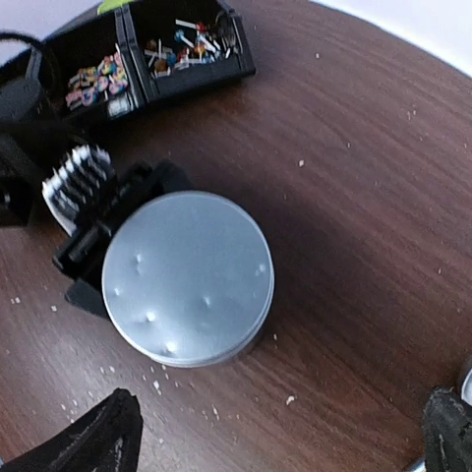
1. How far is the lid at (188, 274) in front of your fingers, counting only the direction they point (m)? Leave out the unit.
0.067
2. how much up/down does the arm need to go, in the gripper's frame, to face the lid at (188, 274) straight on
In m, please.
up by 0.010
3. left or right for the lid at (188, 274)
left
